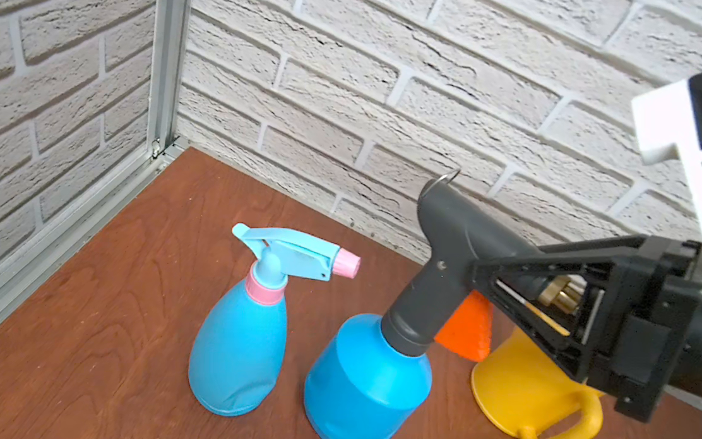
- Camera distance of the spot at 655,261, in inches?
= 9.0
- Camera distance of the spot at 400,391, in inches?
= 13.6
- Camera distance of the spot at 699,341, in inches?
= 8.4
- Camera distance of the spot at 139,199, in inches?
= 20.0
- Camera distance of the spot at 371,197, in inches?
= 26.2
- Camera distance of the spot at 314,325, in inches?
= 19.0
